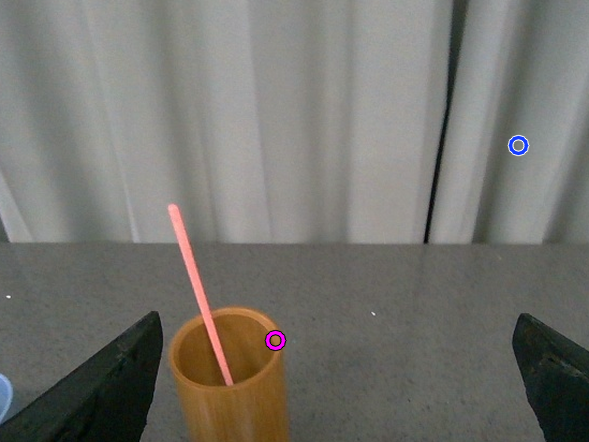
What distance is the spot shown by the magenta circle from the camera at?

28.9 cm.

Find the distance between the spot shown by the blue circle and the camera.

57.9 cm.

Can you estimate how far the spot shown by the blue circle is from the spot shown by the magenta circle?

46.8 cm.

